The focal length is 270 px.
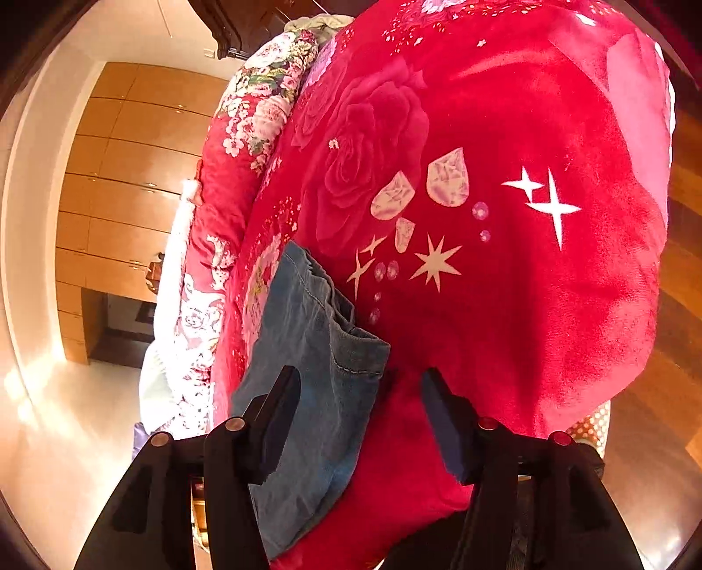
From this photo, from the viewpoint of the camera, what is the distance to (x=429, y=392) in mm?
101

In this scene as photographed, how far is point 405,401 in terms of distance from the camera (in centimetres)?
13.3

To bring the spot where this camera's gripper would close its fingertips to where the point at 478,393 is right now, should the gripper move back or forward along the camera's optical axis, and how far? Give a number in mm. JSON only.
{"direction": "back", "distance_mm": 25}

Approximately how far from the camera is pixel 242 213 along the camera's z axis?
0.647 m

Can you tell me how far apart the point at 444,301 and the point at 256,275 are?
1.287 feet

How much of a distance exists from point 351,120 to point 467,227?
0.220 meters

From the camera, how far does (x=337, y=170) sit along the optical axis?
25.6 centimetres

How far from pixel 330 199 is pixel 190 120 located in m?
2.589

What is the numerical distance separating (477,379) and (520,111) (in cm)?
13.5

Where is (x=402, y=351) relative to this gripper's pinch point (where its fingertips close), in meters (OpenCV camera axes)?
(0.023, -0.010, 0.011)

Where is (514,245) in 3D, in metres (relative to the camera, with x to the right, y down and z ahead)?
(0.066, -0.023, 0.097)

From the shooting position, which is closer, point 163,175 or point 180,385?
point 180,385

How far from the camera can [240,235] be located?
2.208ft

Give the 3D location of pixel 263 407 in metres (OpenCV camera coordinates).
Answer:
(-0.033, 0.038, 0.086)

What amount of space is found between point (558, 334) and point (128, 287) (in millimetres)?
3174

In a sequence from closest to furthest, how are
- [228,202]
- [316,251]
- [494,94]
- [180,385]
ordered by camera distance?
[494,94], [316,251], [228,202], [180,385]

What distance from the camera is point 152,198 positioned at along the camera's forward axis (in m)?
1.865

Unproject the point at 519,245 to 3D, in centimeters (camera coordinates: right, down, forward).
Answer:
(6.7, -2.3, 9.6)

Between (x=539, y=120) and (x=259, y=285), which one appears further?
(x=259, y=285)

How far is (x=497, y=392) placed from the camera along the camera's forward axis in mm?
97

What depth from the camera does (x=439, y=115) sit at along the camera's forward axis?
0.137 meters

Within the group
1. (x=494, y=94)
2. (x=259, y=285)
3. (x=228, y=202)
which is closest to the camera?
(x=494, y=94)

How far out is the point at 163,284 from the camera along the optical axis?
0.693m

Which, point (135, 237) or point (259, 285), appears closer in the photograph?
point (259, 285)

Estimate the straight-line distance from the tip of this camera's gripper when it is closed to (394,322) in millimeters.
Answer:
37

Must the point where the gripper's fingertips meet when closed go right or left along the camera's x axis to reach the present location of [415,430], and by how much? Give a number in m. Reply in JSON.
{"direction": "right", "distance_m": 0.029}

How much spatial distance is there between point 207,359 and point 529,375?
0.926 metres
